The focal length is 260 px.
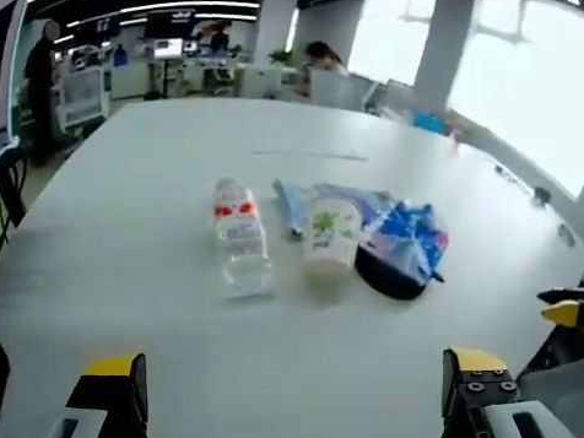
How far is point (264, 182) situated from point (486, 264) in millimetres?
436

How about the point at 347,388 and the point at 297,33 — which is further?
the point at 297,33

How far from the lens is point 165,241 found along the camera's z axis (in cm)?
29.2

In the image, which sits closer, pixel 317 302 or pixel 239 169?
pixel 317 302

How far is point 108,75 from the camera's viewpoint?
3.268m

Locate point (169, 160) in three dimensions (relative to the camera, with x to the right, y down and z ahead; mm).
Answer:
(-238, -121, 465)

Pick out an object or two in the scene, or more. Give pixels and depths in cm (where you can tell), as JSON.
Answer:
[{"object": "big white table", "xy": [114, 261], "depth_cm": 24.9}, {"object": "blue packet", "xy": [405, 239], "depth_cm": 26.9}, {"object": "clear plastic bottle", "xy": [234, 241]}, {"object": "paper cup", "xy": [329, 237], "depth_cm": 25.6}, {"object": "flat plastic sleeve", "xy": [298, 203]}]

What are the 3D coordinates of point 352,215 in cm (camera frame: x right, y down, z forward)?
(6.6, -0.5, 27.8)

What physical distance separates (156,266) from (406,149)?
2.804 feet

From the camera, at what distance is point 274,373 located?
190 millimetres

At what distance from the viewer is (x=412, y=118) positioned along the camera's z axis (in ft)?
6.376

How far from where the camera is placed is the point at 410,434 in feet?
0.494

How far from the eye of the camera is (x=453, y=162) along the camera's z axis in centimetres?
90.2

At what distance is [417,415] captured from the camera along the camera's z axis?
16.7cm

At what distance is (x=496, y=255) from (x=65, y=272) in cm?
71.7

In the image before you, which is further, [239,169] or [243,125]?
[243,125]

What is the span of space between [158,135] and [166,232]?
388 mm

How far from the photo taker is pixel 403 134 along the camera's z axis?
103.6 cm
